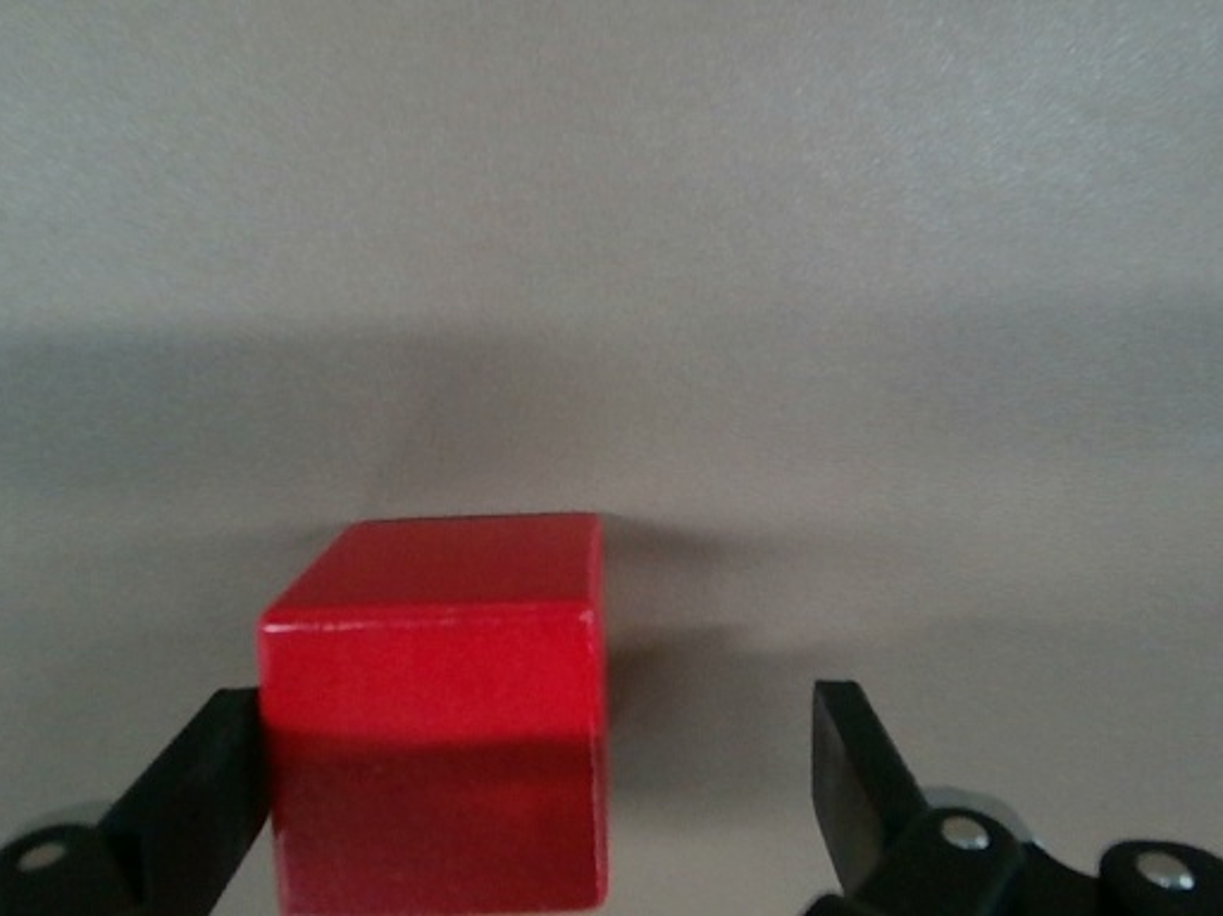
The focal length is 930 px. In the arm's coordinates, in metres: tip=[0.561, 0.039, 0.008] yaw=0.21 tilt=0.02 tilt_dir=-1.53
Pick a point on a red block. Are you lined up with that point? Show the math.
Red block: pixel (435, 659)
Where the gripper would land: (545, 703)
Error right in the image ≈ -0.014 m
Error up in the image ≈ 0.022 m
Image right, in the arm's axes = (cos(yaw), sin(yaw)) = (cos(0.21), sin(0.21)) = (0.978, 0.208)
Image up, in the arm's axes = (-sin(yaw), cos(yaw)) = (-0.208, 0.978)
Move = error right * image right + error up * image up = -0.014 * (0.978, 0.208) + 0.022 * (-0.208, 0.978) = (-0.018, 0.019) m
Target = tip + move = (0.561, 0.039) + (-0.018, 0.019) = (0.543, 0.058) m
Length of the move = sqrt((-0.018)^2 + 0.019^2) = 0.026 m
Lined up (within 0.02 m)? 0.026 >= 0.02, so no
